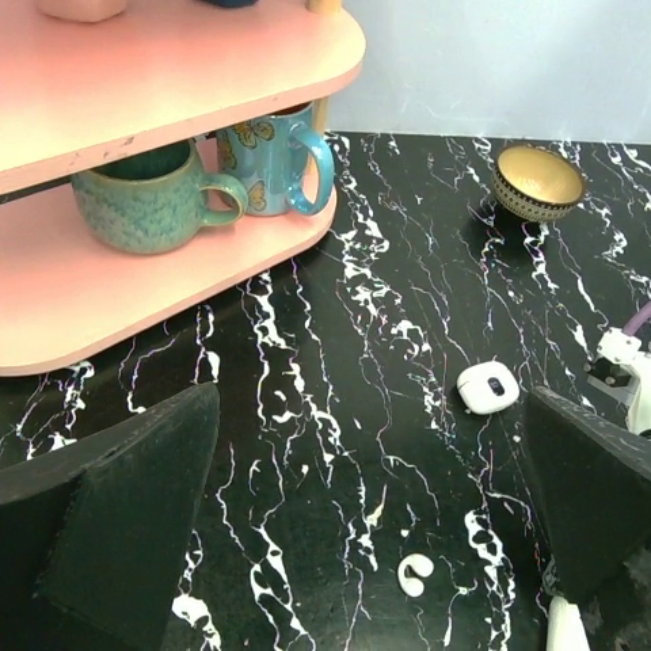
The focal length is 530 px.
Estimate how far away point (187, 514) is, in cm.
12.6
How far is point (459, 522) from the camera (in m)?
0.413
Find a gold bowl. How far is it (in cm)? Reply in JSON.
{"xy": [539, 186], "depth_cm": 64.0}
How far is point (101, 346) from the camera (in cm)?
41.9
